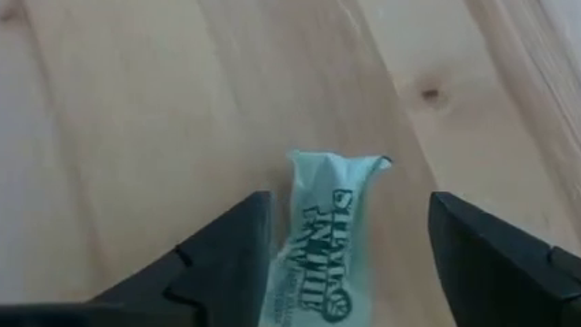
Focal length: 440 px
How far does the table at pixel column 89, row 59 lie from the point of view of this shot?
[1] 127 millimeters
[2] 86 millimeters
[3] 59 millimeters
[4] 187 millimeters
[1]

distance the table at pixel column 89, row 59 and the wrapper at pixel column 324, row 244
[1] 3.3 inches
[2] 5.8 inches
[1]

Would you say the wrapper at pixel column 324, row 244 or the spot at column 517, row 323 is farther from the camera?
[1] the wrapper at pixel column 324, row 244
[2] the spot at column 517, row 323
[1]

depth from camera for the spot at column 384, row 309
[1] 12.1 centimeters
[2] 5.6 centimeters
[1]

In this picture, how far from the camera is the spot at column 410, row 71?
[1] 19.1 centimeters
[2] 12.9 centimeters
[2]

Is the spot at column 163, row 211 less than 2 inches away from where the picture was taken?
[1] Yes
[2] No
[2]

